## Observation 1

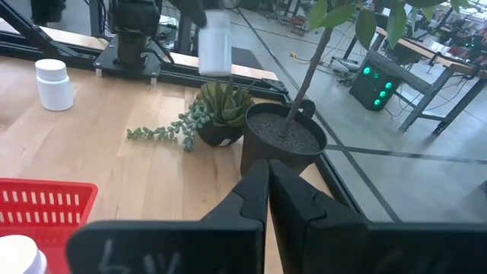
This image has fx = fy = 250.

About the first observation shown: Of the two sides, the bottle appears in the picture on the left.
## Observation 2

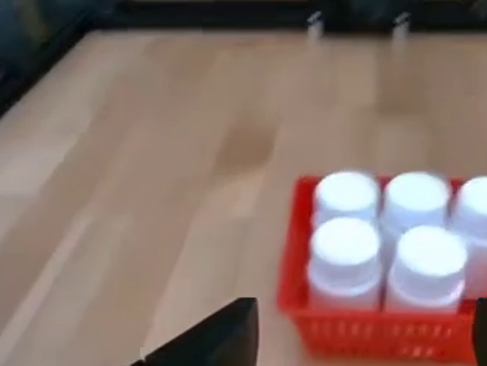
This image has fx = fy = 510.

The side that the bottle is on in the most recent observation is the right.
